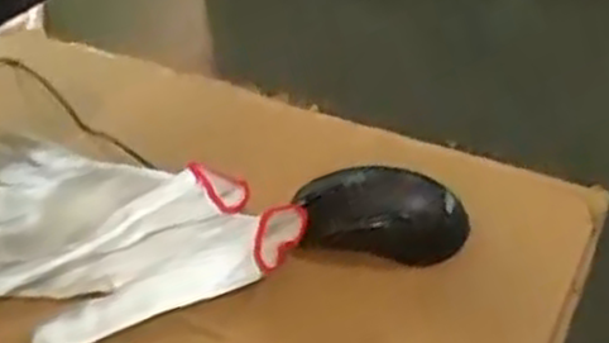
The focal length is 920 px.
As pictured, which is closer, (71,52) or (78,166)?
(78,166)

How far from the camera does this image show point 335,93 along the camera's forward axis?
6.775ft

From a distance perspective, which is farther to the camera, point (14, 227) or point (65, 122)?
point (65, 122)

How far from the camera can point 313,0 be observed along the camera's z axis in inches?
79.46

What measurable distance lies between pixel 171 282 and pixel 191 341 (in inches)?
1.59

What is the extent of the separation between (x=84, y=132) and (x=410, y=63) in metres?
1.464

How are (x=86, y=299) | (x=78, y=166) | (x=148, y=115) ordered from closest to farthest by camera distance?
(x=86, y=299) < (x=78, y=166) < (x=148, y=115)

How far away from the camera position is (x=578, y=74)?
6.551 ft

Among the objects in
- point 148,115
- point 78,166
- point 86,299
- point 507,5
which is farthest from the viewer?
point 507,5

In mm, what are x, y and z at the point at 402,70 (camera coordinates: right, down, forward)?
(221, -226, 2061)

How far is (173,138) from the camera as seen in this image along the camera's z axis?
0.685 meters

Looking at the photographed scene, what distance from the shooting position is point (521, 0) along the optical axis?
6.708 feet

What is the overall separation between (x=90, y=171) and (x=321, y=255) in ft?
0.547

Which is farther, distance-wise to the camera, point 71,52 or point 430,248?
point 71,52

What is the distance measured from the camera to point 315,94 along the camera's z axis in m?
2.063

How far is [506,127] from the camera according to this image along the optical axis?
2.036 m

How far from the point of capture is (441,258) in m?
0.565

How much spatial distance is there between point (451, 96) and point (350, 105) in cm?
22.9

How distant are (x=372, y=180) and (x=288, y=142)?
0.112 m

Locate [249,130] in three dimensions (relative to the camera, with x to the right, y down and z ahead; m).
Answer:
(-0.040, -0.029, 0.682)

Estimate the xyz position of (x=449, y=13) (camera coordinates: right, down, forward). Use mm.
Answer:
(324, -353, 2050)

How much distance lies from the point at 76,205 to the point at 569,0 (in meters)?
1.675

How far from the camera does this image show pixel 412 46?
2.060m
